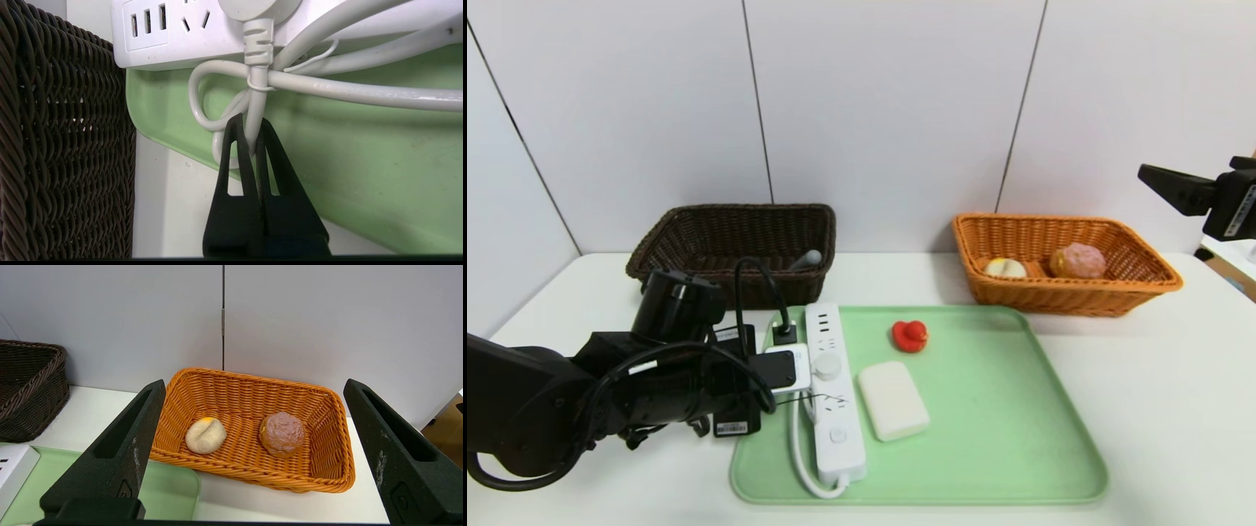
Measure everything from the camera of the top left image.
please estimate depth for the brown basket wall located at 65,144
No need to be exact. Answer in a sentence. From the lens, the brown basket wall located at 65,144 is about 157 mm away.
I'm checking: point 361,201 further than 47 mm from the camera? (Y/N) Y
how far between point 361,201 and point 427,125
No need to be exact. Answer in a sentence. Measured point to point, point 361,201 and point 427,125 are 43 mm apart.
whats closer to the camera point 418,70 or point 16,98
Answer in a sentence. The nearer to the camera, of point 418,70 and point 16,98, is point 418,70.
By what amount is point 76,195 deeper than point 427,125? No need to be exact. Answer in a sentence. The difference in camera distance, point 76,195 minus point 427,125, is 78 mm.
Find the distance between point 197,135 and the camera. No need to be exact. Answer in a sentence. Point 197,135 sits 164 mm from the camera.
